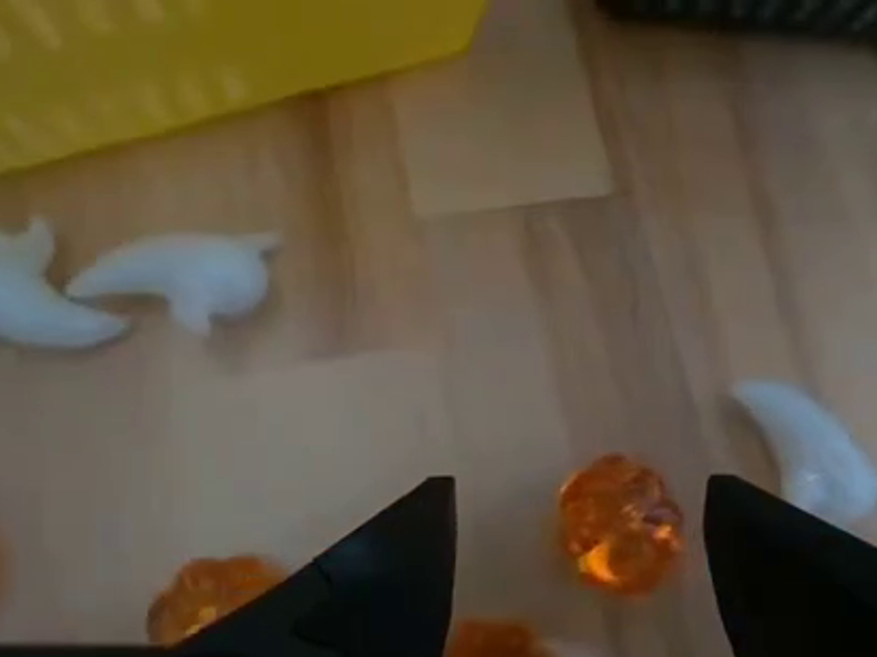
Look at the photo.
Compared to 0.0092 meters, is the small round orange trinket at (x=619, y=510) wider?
yep
